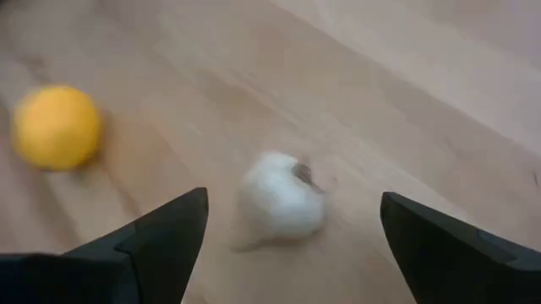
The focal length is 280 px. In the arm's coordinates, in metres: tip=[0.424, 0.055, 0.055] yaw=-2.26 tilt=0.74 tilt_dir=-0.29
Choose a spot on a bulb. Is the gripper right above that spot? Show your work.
Bulb: at (281, 203)
Where the gripper would land: (318, 209)
Offset right in the picture ≈ -0.016 m
Offset up in the picture ≈ 0.002 m
Picture right, in the arm's axes = (cos(yaw), sin(yaw)) = (cos(-2.26), sin(-2.26)) = (-0.636, -0.772)
Picture up, in the arm's axes = (-sin(yaw), cos(yaw)) = (0.772, -0.636)
Move = offset right × picture right + offset up × picture up = -0.016 × (-0.636, -0.772) + 0.002 × (0.772, -0.636) = (0.012, 0.011) m
New position = tip + move = (0.424, 0.055) + (0.012, 0.011) = (0.436, 0.066) m
Distance to move = √(0.012² + 0.011²) = 0.016 m
Lined up (within 0.02 m)? 0.016 < 0.02, so yes
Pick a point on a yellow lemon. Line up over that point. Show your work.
Yellow lemon: at (56, 127)
Where the gripper would land: (318, 209)
Offset right in the picture ≈ -0.173 m
Offset up in the picture ≈ 0.058 m
Picture right, in the arm's axes = (cos(yaw), sin(yaw)) = (cos(-2.26), sin(-2.26)) = (-0.636, -0.772)
Picture up, in the arm's axes = (-sin(yaw), cos(yaw)) = (0.772, -0.636)
Move = offset right × picture right + offset up × picture up = -0.173 × (-0.636, -0.772) + 0.058 × (0.772, -0.636) = (0.155, 0.097) m
New position = tip + move = (0.424, 0.055) + (0.155, 0.097) = (0.579, 0.152) m
Distance to move = √(0.155² + 0.097²) = 0.183 m
Lined up to begin with (within 0.02 m)? 0.183 ≥ 0.02, so no
